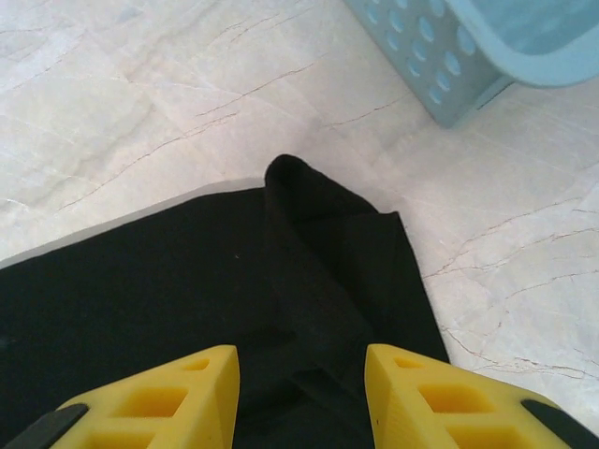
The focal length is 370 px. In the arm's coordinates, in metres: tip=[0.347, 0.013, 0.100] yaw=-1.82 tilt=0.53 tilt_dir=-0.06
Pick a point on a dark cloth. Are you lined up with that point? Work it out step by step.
Dark cloth: pixel (290, 270)
Spot straight below the gripper: (317, 318)
Gap right in the image ≈ -0.012 m
Gap up in the image ≈ 0.020 m
Image right, in the arm's axes = (cos(yaw), sin(yaw)) = (cos(-1.82), sin(-1.82)) = (-0.247, -0.969)
Image up, in the arm's axes = (-sin(yaw), cos(yaw)) = (0.969, -0.247)
Move = gap right × image right + gap up × image up = -0.012 × (-0.247, -0.969) + 0.020 × (0.969, -0.247) = (0.022, 0.007) m
Target = tip + move = (0.347, 0.013) + (0.022, 0.007) = (0.369, 0.020) m
Distance to move = √(0.022² + 0.007²) = 0.023 m
Lined up (within 0.02 m)? 0.023 ≥ 0.02, so no
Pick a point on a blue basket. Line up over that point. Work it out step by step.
Blue basket: pixel (459, 50)
Spot straight below the gripper: (317, 318)
Gap right in the image ≈ 0.048 m
Gap up in the image ≈ 0.090 m
Image right, in the arm's axes = (cos(yaw), sin(yaw)) = (cos(-1.82), sin(-1.82)) = (-0.247, -0.969)
Image up, in the arm's axes = (-sin(yaw), cos(yaw)) = (0.969, -0.247)
Move = gap right × image right + gap up × image up = 0.048 × (-0.247, -0.969) + 0.090 × (0.969, -0.247) = (0.075, -0.069) m
Target = tip + move = (0.347, 0.013) + (0.075, -0.069) = (0.422, -0.056) m
Distance to move = √(0.075² + (-0.069)²) = 0.102 m
Already lined up (within 0.02 m)? 0.102 ≥ 0.02, so no
